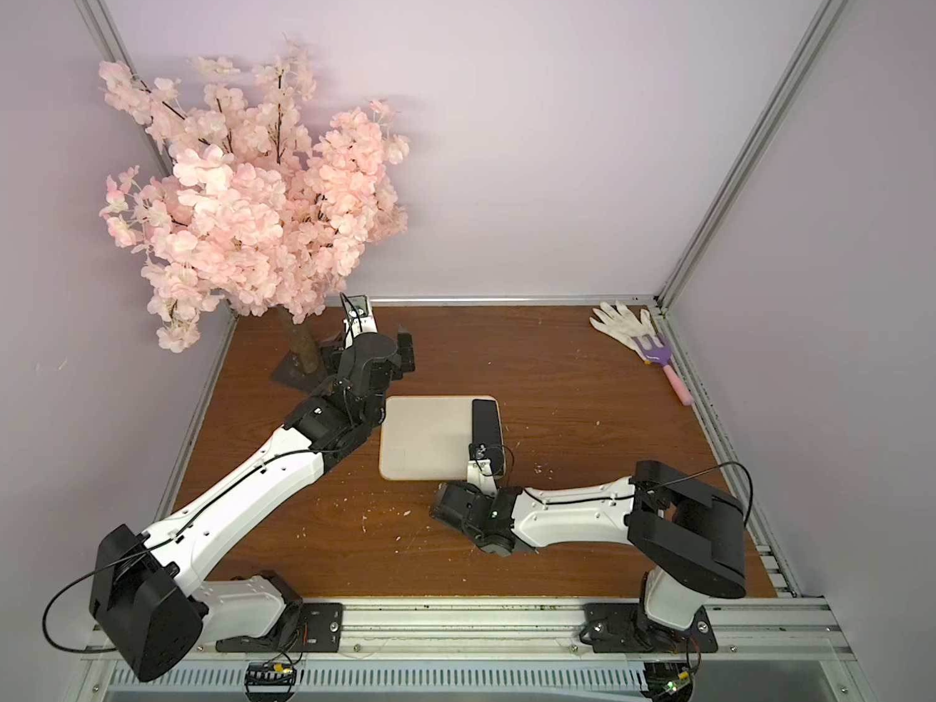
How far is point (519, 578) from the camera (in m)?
0.803
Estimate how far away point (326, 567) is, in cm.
82.1
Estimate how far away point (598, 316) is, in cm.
119.8
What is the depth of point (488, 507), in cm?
68.8
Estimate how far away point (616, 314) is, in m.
1.203
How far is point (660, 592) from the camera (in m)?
0.575
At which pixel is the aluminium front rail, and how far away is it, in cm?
(376, 627), 76.7 cm
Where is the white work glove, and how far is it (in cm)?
(618, 324), 117.9 cm
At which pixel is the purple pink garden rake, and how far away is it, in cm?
(660, 353), 111.1 cm
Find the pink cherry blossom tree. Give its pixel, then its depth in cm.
(251, 192), 55.8 cm
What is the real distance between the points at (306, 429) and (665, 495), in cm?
41.8
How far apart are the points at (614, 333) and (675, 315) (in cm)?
22.3
